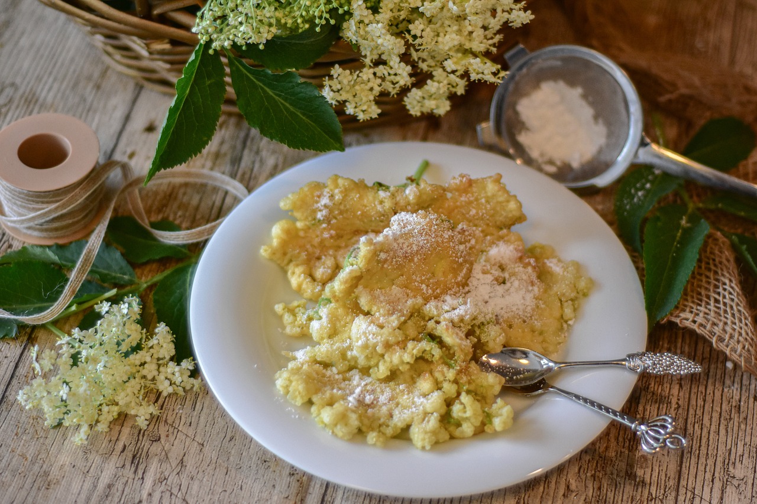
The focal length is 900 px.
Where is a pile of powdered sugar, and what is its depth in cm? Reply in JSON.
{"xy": [559, 126], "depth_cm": 61.1}
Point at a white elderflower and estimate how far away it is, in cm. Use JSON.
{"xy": [107, 373], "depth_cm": 49.9}
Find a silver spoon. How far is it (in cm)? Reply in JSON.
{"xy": [542, 366], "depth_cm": 49.1}
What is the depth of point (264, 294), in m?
0.53
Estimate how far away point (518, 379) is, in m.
0.49
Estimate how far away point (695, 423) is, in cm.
52.2
